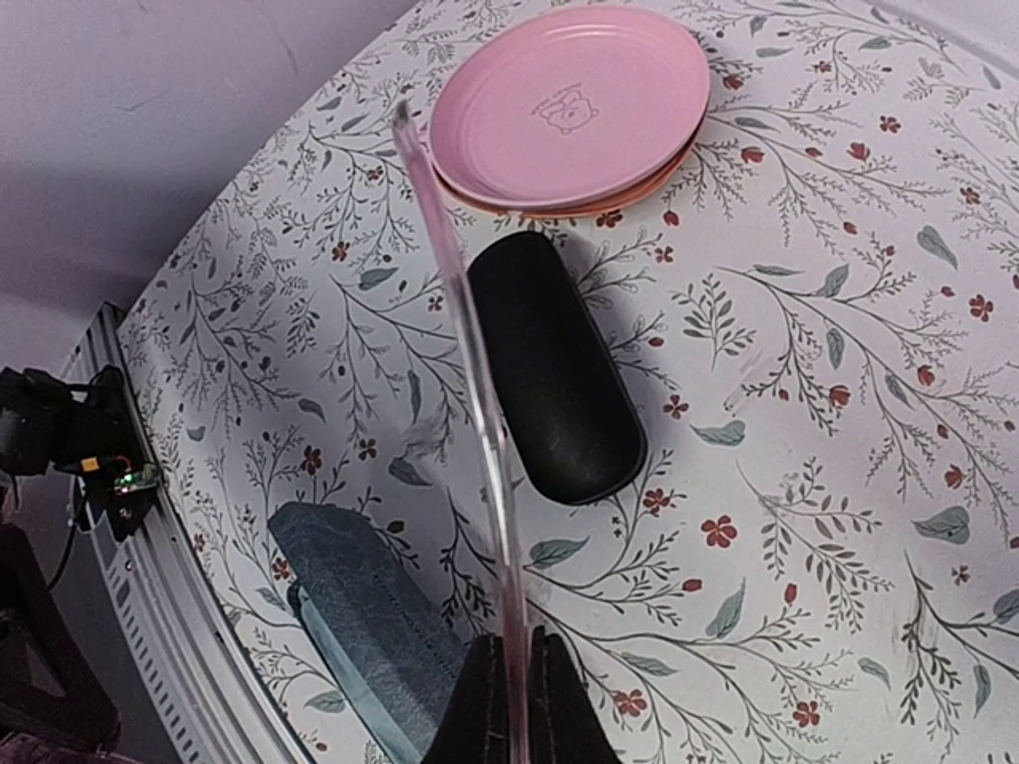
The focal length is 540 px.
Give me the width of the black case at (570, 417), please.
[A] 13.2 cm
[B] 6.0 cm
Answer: [B] 6.0 cm
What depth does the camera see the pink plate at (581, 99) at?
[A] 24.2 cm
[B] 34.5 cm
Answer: [B] 34.5 cm
